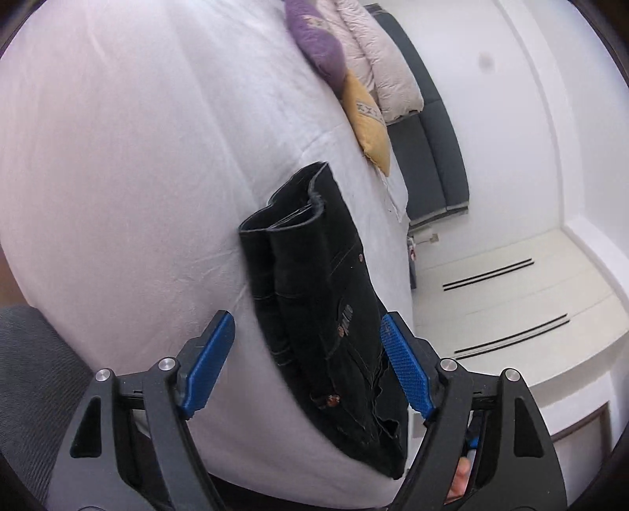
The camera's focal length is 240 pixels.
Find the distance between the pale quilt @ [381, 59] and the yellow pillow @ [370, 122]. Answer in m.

0.645m.

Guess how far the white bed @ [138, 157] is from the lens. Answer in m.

0.122m.

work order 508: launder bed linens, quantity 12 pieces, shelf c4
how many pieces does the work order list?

12 pieces

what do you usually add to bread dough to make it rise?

yeast

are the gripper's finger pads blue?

yes, they're blue

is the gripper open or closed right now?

it's open

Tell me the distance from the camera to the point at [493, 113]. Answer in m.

1.383m.

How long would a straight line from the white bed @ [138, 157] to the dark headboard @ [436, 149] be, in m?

2.172m.

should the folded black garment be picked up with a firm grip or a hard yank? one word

firm

